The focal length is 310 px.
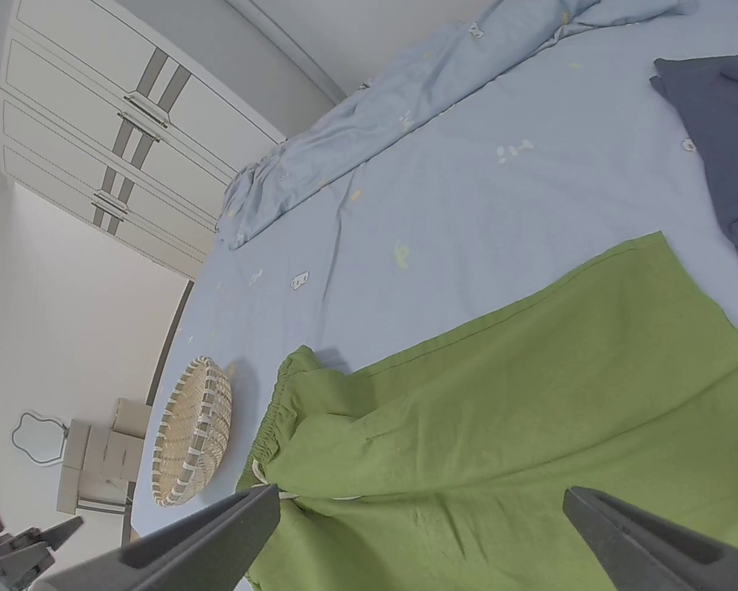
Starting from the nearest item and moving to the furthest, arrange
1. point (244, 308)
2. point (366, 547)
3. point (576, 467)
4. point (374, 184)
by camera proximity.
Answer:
1. point (576, 467)
2. point (366, 547)
3. point (374, 184)
4. point (244, 308)

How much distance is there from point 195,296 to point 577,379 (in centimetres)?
127.5

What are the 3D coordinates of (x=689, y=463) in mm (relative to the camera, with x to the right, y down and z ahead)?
(193, 96, 110)

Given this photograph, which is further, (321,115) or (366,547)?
(321,115)

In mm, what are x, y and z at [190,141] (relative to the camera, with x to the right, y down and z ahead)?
(-801, -694, 1266)

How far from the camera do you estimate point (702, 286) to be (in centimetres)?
15.5

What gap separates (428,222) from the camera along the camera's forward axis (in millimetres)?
401

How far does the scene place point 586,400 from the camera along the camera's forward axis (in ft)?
0.522

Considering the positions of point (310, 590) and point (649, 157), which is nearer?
point (310, 590)

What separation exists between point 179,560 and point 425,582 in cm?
23.0

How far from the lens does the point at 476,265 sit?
0.313m

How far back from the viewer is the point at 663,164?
0.710 ft

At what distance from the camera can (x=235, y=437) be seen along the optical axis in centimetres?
48.2

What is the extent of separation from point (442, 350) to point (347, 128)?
1.971 feet

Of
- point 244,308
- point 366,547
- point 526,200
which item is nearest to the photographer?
point 366,547

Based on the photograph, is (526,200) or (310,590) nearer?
(310,590)

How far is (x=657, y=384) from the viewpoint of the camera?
141mm

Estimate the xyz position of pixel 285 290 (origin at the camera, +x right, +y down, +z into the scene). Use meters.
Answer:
(-0.158, -0.011, 0.590)

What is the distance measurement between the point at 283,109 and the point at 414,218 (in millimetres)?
1169

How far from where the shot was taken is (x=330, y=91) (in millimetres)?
1501

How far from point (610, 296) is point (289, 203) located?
75.8 centimetres

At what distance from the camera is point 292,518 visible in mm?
259

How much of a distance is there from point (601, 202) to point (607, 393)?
0.633 feet
